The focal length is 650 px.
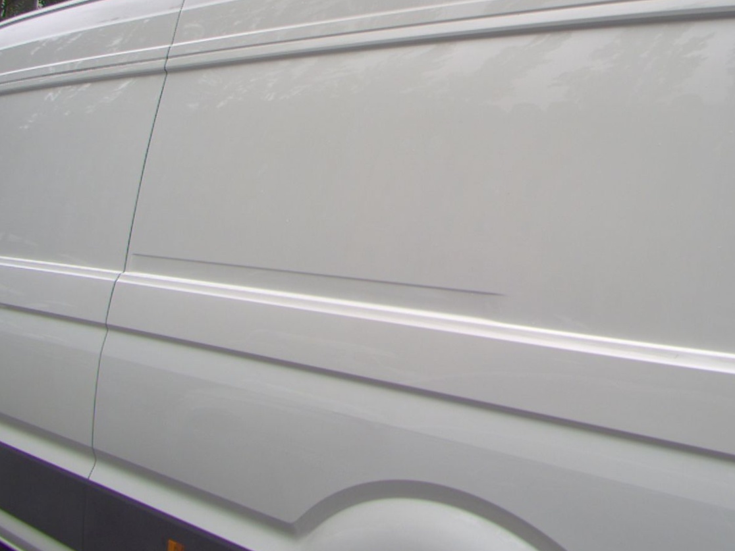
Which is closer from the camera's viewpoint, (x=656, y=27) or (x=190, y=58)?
(x=656, y=27)

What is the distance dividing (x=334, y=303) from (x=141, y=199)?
925 millimetres

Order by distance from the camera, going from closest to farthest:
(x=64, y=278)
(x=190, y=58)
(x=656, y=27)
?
1. (x=656, y=27)
2. (x=190, y=58)
3. (x=64, y=278)

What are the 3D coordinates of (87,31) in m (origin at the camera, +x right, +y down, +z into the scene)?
(-1.11, -0.95, 2.86)

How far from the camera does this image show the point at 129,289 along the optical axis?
233cm

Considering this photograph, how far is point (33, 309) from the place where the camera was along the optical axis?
268cm

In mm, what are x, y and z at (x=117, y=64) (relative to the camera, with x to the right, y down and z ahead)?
(-937, -777, 2683)

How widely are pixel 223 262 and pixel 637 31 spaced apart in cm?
141

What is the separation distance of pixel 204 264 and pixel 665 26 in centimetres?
154

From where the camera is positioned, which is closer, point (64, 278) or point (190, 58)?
point (190, 58)

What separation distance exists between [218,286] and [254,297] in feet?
0.90

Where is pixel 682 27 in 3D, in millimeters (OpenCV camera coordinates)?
(537, -408, 1053)

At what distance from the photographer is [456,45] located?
4.75 ft

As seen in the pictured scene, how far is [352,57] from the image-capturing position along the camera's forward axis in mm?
1725

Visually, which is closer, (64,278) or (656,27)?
(656,27)

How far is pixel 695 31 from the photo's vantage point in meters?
1.04

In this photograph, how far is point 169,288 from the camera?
223 cm

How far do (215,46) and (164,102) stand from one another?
0.92 ft

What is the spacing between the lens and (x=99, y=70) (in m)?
2.75

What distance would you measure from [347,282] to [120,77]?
1569 millimetres

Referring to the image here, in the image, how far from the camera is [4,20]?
3.42 meters

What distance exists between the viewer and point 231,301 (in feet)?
6.40

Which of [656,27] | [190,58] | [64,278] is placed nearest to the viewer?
[656,27]
